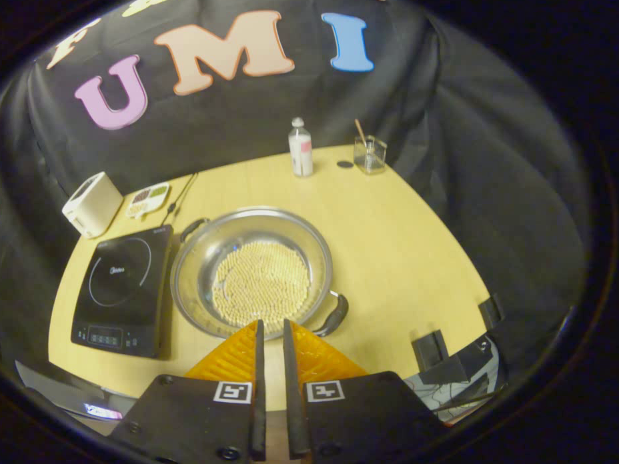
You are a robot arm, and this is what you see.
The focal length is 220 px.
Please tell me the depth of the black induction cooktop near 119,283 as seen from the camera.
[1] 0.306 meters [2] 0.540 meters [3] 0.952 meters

1

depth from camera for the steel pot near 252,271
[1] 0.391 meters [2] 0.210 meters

1

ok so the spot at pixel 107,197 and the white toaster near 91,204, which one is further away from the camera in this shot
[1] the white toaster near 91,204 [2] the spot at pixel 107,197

2

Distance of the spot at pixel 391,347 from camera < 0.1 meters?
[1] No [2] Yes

1

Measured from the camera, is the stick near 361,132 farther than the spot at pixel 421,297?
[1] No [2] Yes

2

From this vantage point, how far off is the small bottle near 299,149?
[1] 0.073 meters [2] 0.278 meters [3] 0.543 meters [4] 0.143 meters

3

